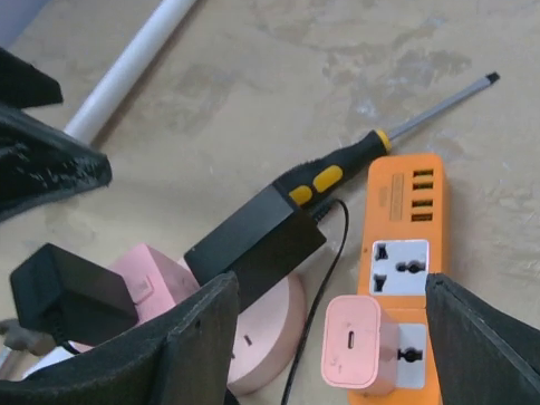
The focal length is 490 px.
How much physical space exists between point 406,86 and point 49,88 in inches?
9.75

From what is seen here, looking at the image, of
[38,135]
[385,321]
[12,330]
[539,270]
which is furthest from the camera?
[12,330]

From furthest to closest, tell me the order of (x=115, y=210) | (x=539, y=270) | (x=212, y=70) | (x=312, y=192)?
1. (x=212, y=70)
2. (x=115, y=210)
3. (x=312, y=192)
4. (x=539, y=270)

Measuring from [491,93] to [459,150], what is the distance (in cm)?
5.4

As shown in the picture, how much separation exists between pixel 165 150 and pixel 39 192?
0.268m

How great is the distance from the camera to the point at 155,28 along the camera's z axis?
517 millimetres

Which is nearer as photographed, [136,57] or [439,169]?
[439,169]

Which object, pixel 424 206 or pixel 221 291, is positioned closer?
pixel 221 291

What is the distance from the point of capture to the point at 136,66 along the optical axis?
50.9 cm

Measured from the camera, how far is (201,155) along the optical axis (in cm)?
43.2

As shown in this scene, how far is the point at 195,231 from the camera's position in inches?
15.43

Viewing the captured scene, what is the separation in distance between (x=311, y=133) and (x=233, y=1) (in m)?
0.224

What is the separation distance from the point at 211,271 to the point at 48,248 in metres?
0.080

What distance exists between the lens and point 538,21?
13.83 inches

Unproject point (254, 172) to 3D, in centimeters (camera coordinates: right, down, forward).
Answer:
(-1.1, -2.4, 39.7)

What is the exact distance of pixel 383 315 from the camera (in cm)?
22.3

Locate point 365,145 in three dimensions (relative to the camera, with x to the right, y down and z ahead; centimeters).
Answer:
(6.8, -4.0, 34.0)

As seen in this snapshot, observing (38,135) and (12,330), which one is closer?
(38,135)

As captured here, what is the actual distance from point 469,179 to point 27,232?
1.286 feet

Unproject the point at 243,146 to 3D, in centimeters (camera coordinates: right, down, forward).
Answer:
(-2.1, -4.7, 41.7)

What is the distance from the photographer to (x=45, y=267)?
235 millimetres

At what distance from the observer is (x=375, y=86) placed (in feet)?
1.272

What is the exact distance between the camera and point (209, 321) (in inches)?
4.57
